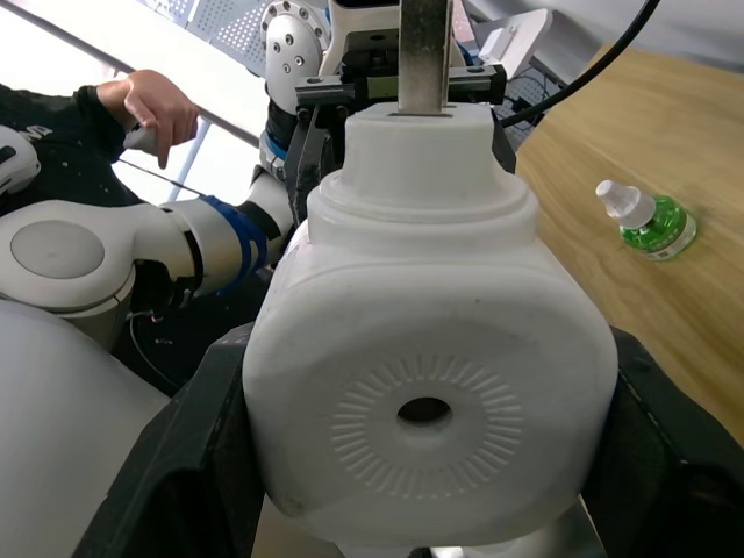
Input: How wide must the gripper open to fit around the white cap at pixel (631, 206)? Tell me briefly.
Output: Something like 27 mm.
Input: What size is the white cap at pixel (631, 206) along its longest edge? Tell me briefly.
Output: It's 47 mm long.
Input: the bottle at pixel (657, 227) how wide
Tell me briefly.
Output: About 42 mm across.
